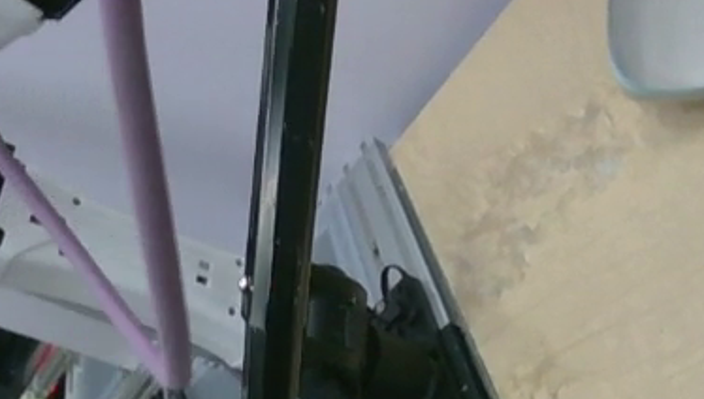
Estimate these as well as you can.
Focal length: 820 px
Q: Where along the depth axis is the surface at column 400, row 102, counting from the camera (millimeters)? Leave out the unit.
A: 819
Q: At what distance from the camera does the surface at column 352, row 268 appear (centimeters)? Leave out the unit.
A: 77.2
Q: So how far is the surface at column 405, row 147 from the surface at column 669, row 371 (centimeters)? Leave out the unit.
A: 38.2
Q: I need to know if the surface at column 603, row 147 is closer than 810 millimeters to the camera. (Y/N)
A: Y
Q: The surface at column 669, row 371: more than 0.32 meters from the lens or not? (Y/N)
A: Y
